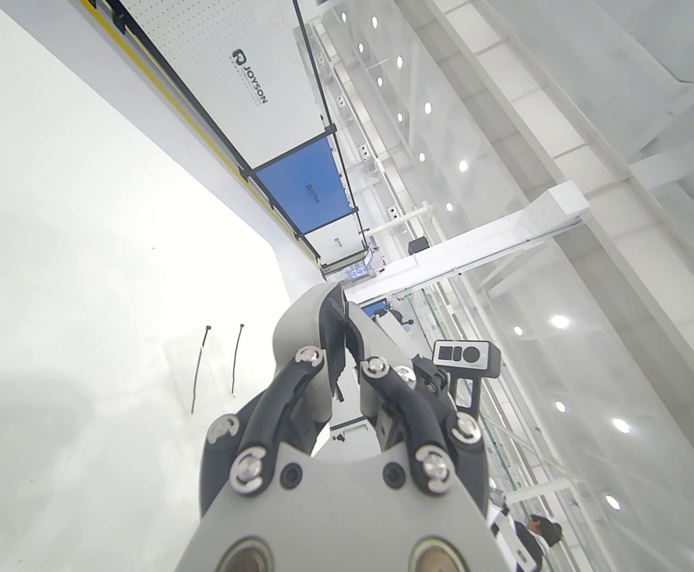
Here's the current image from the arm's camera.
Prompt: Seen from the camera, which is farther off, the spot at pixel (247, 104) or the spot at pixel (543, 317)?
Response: spot at pixel (543, 317)

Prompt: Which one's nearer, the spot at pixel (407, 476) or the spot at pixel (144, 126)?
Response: spot at pixel (407, 476)

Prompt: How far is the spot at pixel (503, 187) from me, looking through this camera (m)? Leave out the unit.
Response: 3.24

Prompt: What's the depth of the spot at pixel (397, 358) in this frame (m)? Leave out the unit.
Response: 0.10

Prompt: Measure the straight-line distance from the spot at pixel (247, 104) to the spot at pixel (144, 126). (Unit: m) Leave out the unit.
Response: 0.84

